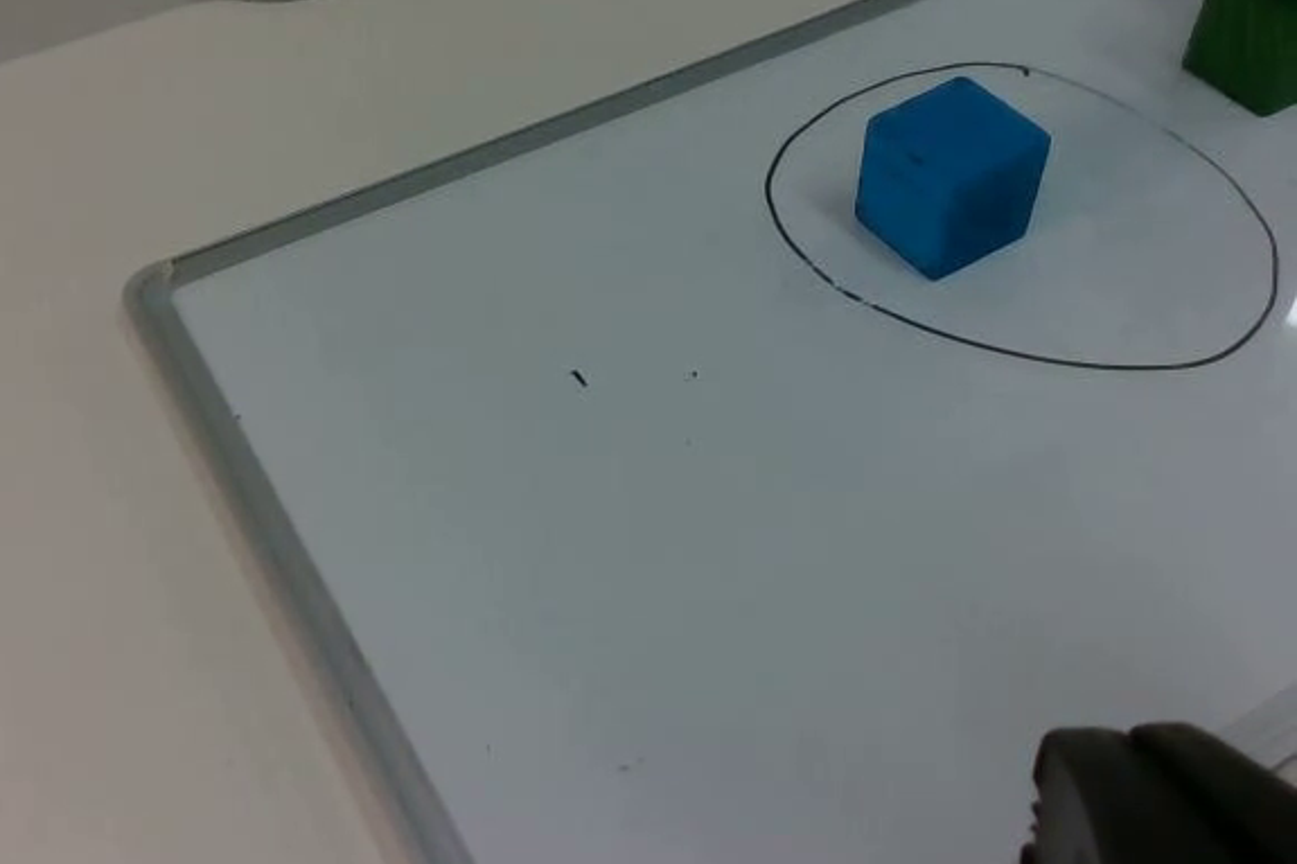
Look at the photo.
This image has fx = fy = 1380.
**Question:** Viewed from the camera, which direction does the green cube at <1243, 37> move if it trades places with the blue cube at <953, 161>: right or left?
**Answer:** left

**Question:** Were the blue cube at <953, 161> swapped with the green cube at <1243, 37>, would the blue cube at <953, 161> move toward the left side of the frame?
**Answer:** no

